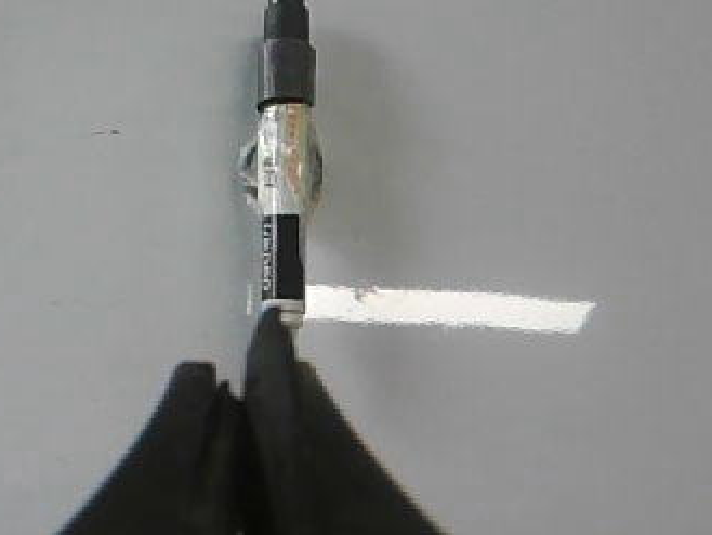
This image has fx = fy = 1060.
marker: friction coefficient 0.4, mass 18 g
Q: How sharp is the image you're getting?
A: Somewhat soft and grainy
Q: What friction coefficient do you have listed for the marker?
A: 0.4
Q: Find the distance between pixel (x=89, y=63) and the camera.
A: 36.9 centimetres
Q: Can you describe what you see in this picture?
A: A marker with a black cap end and clear tape wrapped around it is at the tips of my dark gripper, above a plain grey surface with a white strip on it.
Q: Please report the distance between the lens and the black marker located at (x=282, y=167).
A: 36.6 centimetres
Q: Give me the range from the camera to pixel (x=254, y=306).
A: 37.1 centimetres
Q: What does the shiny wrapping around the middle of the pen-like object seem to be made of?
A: It looks like clear plastic tape.
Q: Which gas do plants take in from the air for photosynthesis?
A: Carbon dioxide
